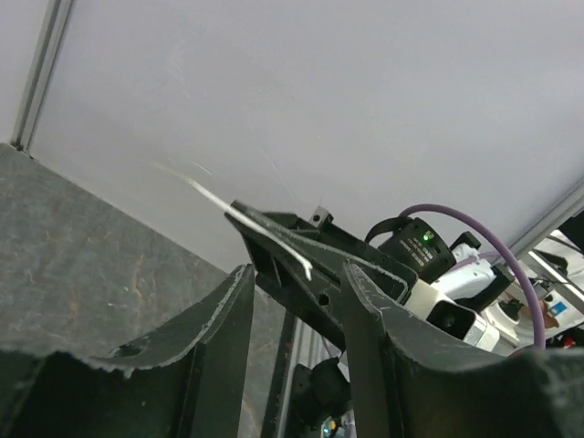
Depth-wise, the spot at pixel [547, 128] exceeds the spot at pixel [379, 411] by 67 cm.
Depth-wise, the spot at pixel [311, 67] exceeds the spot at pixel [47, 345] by 17 cm.
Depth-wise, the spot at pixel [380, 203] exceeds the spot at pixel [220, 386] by 77 cm.
